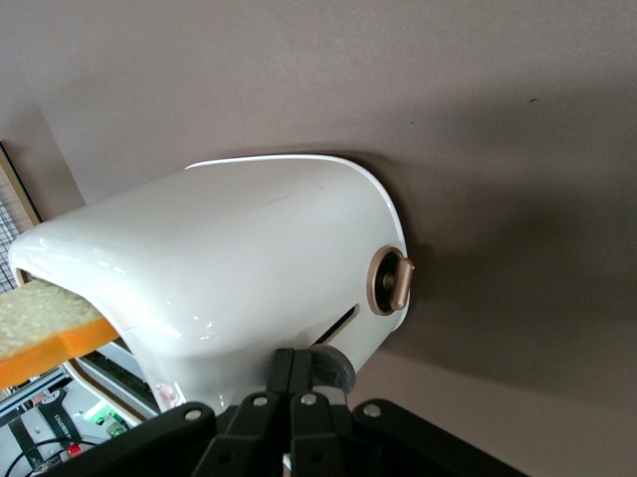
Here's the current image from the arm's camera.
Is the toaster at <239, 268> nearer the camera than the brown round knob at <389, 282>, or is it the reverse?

Going with the toaster.

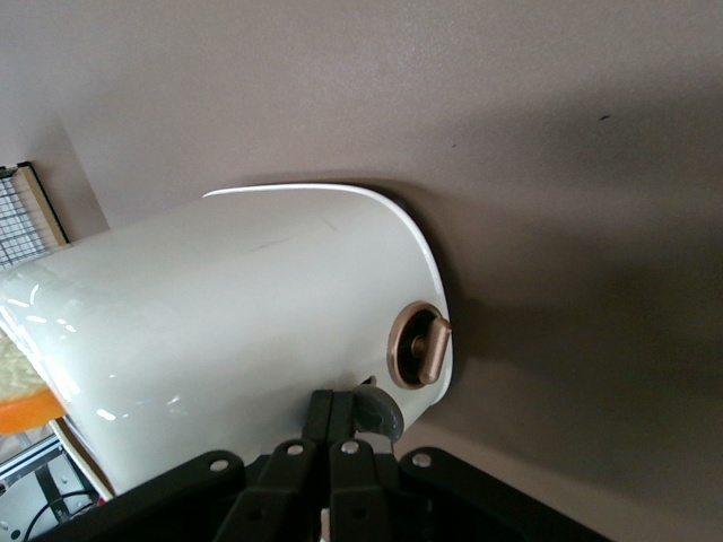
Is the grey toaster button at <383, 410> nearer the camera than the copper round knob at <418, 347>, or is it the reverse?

Going with the grey toaster button.

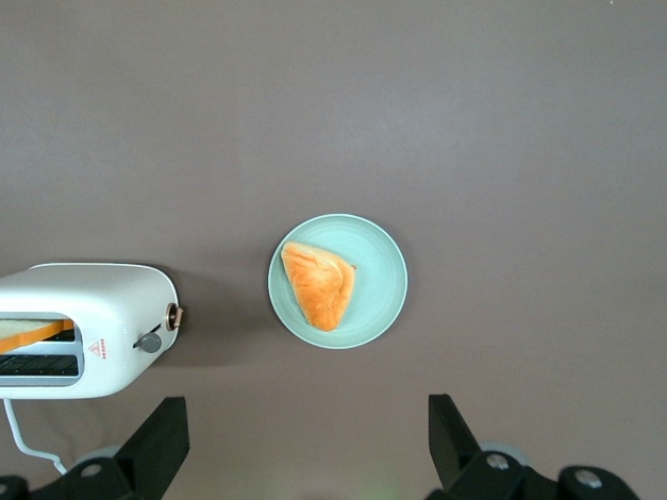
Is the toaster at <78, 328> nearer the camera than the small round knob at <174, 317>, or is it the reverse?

Going with the toaster.

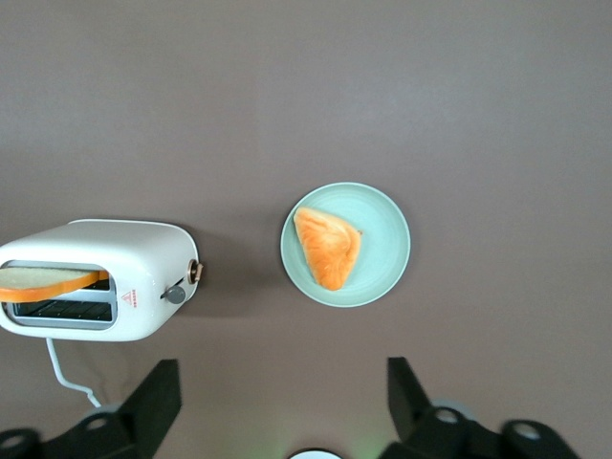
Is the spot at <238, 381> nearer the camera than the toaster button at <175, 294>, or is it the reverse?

Going with the toaster button at <175, 294>.

